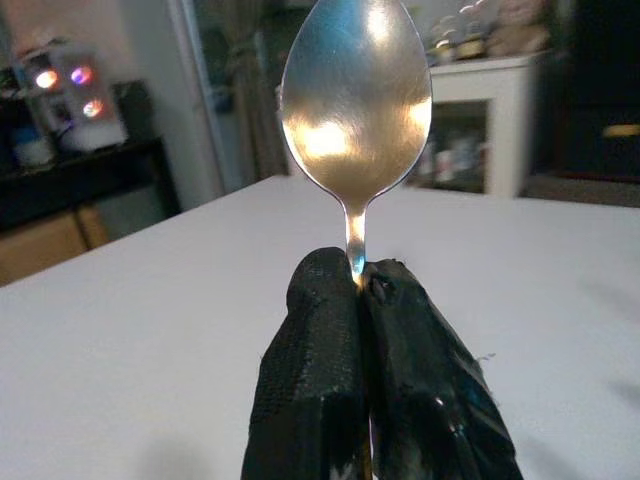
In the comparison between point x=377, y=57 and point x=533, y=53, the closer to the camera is point x=377, y=57.
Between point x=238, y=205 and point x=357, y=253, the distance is 69.6 centimetres.
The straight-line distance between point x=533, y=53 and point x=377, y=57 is 108.4 centimetres.
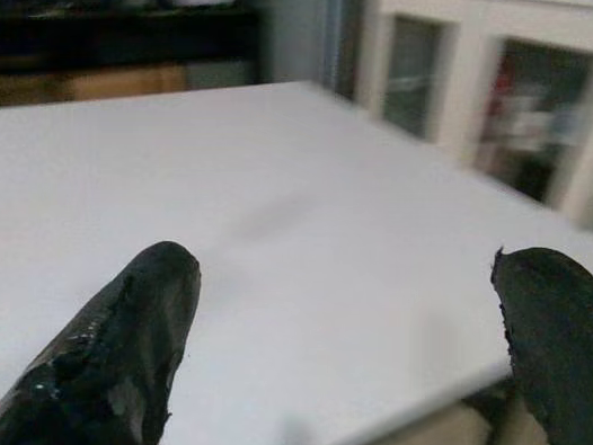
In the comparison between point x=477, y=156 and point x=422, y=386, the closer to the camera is point x=422, y=386.
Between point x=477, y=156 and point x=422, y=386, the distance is 79.1 centimetres.
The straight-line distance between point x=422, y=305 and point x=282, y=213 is 16.3 centimetres.
